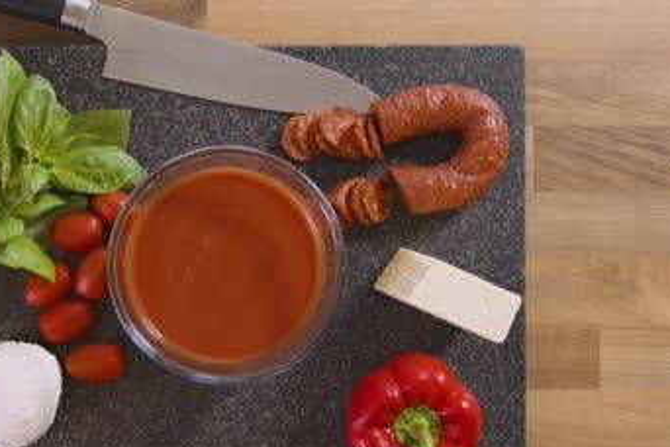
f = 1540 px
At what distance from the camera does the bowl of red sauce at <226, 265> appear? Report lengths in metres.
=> 0.975 metres
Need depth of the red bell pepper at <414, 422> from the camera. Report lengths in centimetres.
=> 99.5 centimetres
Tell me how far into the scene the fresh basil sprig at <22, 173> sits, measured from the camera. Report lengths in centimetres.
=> 98.7 centimetres
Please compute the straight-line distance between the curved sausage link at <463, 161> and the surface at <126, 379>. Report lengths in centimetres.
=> 27.1 centimetres
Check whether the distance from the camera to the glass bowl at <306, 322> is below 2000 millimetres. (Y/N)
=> Y
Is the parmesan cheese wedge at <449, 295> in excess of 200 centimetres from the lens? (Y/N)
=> N
